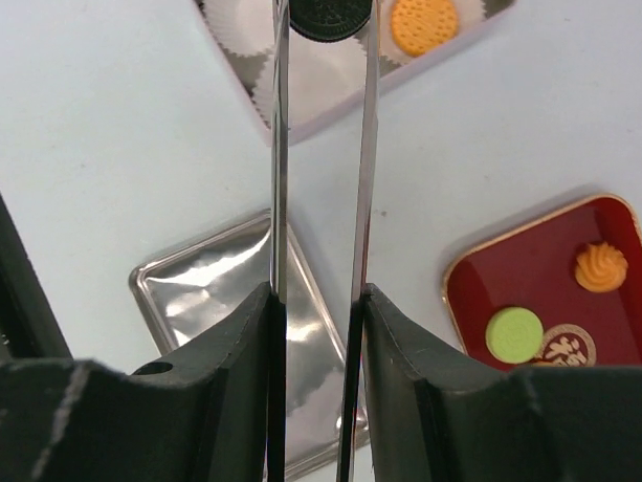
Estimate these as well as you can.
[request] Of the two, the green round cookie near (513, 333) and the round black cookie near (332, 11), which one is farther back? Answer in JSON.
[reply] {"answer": "green round cookie"}
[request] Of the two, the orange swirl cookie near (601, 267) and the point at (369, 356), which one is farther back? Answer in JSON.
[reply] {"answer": "orange swirl cookie near (601, 267)"}
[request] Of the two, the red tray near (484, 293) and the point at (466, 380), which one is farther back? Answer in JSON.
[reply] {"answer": "red tray near (484, 293)"}
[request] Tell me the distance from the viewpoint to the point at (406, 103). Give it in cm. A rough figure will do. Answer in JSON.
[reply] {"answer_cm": 31}
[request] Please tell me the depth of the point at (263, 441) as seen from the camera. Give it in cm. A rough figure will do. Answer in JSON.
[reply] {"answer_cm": 12}
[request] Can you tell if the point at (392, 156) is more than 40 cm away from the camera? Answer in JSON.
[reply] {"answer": false}
